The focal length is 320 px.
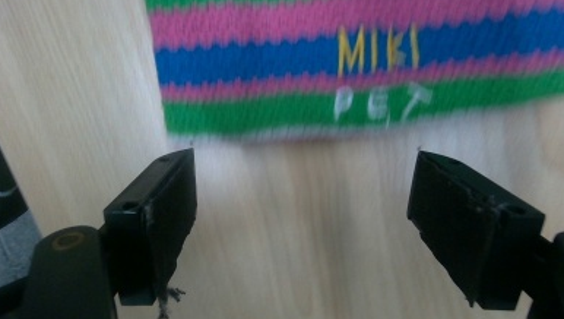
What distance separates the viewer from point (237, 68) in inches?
4.75

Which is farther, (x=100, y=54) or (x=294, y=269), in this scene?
(x=294, y=269)

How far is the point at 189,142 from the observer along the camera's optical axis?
0.14 metres

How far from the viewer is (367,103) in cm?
12.2

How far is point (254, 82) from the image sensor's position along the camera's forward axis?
0.399 feet

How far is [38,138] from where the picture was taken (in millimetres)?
144

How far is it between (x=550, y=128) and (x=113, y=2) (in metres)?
0.19

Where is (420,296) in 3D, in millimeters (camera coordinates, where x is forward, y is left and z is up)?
(165, -71, -70)

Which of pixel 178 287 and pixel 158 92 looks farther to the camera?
pixel 178 287

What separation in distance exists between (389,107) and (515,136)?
6.4 centimetres

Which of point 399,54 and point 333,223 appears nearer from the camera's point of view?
point 399,54

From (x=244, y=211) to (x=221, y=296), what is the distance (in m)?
0.05

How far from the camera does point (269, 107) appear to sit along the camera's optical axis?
0.405 feet

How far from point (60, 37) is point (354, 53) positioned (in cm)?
12.3

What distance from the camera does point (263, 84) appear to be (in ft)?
0.40

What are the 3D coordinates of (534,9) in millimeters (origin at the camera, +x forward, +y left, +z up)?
(114, -89, 53)

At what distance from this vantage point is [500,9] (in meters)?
0.11
